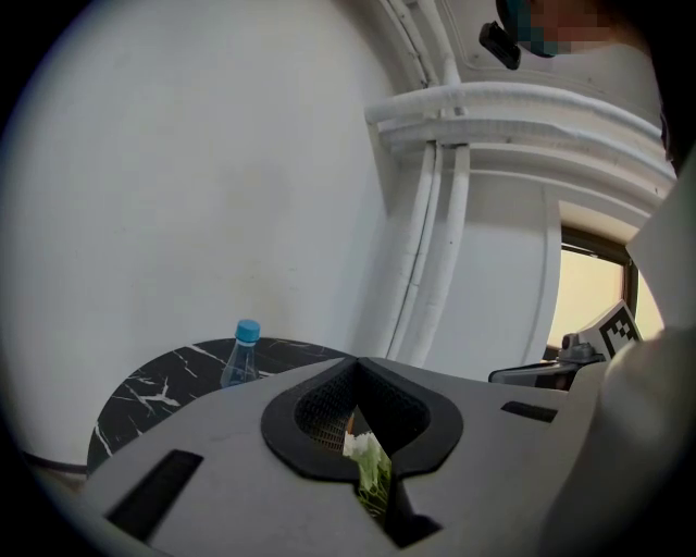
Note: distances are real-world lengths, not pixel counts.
Length of the straight line joining the point at (421, 219) and the point at (430, 349)?
About 706 millimetres apart.
Between the point at (399, 370) and the point at (481, 256), what's closest to the camera?
the point at (399, 370)
Along the viewing direction, how far away is the point at (315, 220)?
The point at (315, 220) sits about 673 millimetres away.
The point at (421, 219) farther than the point at (222, 163) by?
Close to 435 millimetres.
